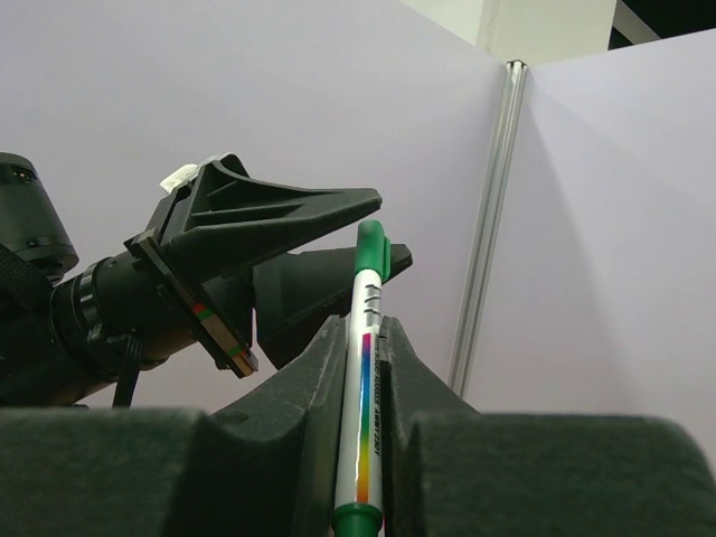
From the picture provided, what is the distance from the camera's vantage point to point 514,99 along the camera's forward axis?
0.864 m

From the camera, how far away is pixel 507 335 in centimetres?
85.9

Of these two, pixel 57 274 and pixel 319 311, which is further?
pixel 57 274

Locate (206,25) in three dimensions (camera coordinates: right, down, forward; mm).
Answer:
(-187, -302, 602)

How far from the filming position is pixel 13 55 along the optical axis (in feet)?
1.683

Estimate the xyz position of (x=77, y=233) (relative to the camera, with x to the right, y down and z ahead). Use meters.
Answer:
(-0.319, -0.040, 0.564)

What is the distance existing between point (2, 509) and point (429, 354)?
34.65 inches

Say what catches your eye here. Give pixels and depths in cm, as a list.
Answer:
- marker [366, 370]: 11.9 cm

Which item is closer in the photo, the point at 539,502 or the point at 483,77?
the point at 539,502

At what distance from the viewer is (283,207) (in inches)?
8.12

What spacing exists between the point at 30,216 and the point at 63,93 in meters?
0.379

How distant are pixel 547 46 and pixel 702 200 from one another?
58.5cm

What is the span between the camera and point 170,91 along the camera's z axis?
593 mm

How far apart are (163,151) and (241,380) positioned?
326 mm

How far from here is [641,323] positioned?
2.187 ft

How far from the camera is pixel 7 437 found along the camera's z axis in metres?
0.035

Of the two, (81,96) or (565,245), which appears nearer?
(81,96)

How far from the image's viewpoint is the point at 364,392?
112mm
